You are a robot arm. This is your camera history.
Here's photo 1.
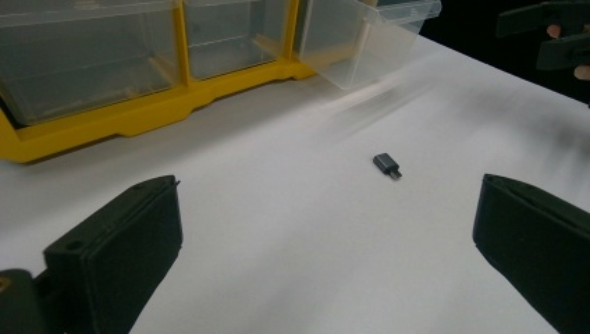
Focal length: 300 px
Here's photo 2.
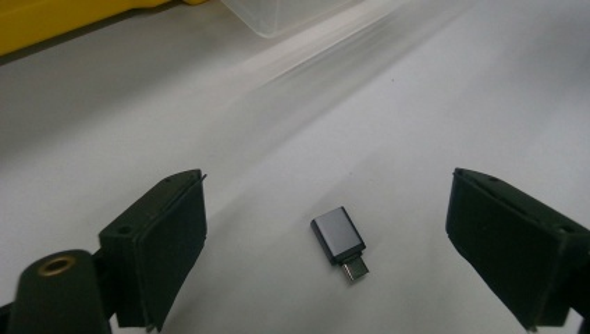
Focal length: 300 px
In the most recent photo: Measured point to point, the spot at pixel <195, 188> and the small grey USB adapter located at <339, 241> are 5.7 cm apart.
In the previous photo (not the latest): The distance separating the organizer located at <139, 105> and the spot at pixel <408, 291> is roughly 23.3 cm.
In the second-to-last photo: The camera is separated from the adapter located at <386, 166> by 25.5 cm.
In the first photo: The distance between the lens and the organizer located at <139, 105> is 23.4 cm.
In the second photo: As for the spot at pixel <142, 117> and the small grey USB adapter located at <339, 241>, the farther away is the spot at pixel <142, 117>.
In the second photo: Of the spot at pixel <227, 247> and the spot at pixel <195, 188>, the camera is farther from the spot at pixel <227, 247>.
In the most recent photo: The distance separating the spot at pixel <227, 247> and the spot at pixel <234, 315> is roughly 2.3 cm.
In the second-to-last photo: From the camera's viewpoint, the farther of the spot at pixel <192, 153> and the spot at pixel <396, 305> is the spot at pixel <192, 153>.
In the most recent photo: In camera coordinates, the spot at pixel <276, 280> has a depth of 10.9 cm.
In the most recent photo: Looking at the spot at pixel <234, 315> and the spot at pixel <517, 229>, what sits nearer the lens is the spot at pixel <517, 229>.
